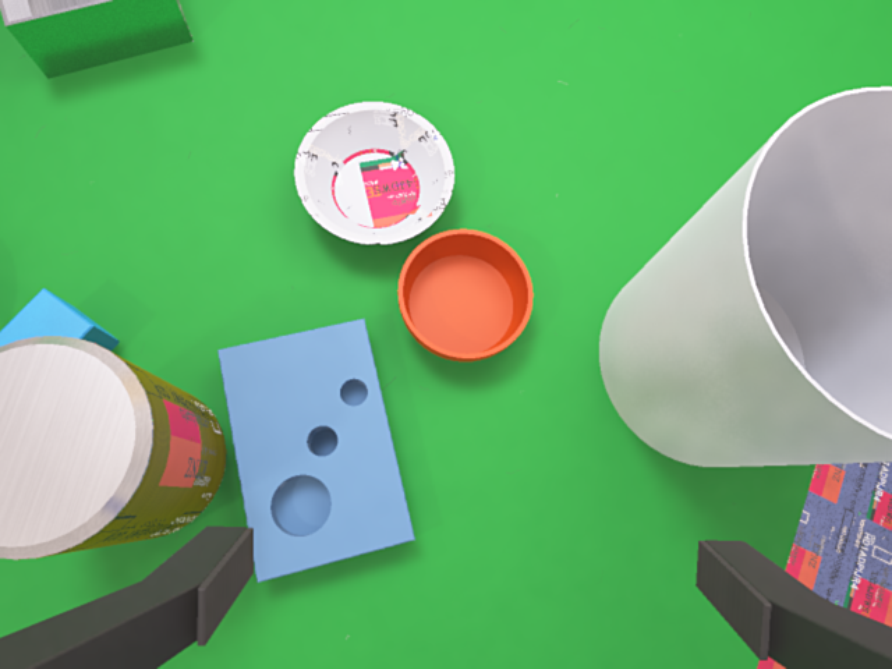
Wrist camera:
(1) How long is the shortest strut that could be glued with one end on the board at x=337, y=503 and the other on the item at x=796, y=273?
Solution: 120mm
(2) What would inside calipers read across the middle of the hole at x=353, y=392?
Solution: 14mm
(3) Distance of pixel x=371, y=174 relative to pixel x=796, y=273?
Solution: 241mm
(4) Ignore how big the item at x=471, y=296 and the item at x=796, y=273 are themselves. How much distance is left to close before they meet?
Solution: 44mm
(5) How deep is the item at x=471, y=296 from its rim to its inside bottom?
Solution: 21mm
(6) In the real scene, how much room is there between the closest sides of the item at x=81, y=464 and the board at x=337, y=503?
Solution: 7mm
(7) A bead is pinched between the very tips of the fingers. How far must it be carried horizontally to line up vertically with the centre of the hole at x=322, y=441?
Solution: 67mm
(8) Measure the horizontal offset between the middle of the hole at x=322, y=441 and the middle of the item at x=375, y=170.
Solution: 145mm
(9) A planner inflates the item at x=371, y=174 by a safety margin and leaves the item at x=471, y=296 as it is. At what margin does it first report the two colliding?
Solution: 6mm
